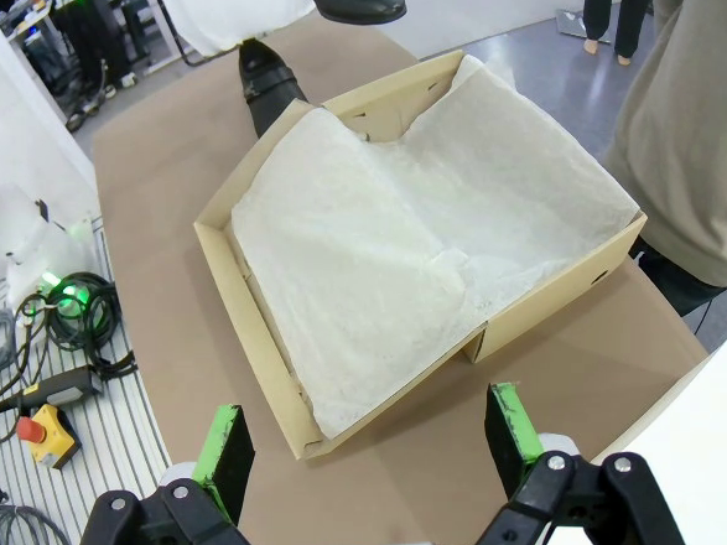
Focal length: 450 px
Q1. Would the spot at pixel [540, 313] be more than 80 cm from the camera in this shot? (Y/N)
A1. N

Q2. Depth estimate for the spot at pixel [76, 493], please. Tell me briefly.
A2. Depth: 55.7 cm.

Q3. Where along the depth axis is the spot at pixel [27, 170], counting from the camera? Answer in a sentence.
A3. The spot at pixel [27, 170] sits about 140.9 cm away.

